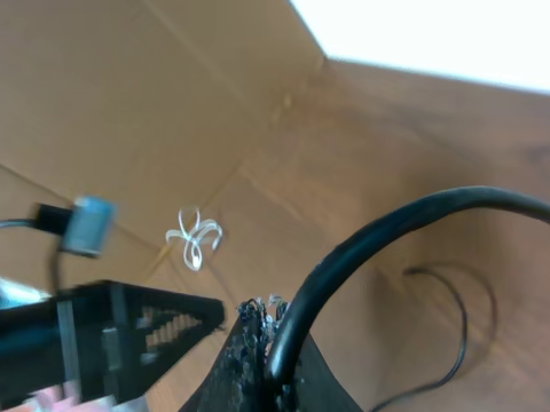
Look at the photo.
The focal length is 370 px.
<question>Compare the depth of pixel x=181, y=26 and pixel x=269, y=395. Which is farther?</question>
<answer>pixel x=181, y=26</answer>
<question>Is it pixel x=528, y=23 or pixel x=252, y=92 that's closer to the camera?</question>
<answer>pixel x=528, y=23</answer>
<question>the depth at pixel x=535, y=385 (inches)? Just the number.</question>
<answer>15.3</answer>
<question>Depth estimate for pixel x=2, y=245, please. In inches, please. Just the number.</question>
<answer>27.4</answer>
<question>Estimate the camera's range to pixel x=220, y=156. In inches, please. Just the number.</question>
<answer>33.5</answer>
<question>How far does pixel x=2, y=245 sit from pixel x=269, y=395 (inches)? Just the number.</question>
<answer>32.4</answer>
